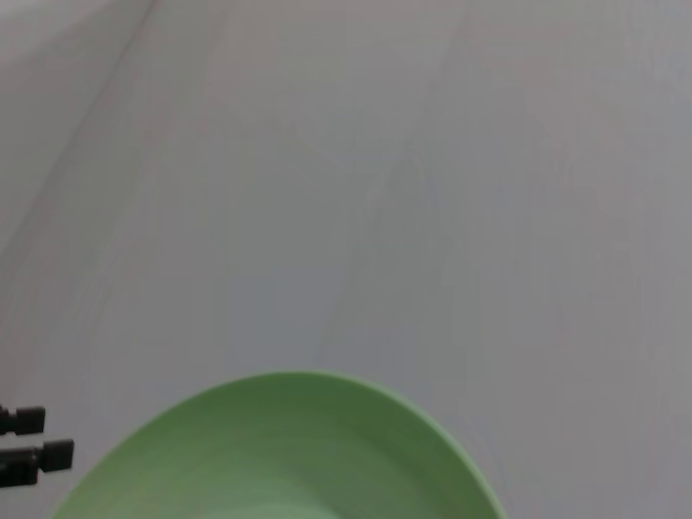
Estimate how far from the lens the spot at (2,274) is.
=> About 0.649m
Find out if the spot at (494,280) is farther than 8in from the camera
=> Yes
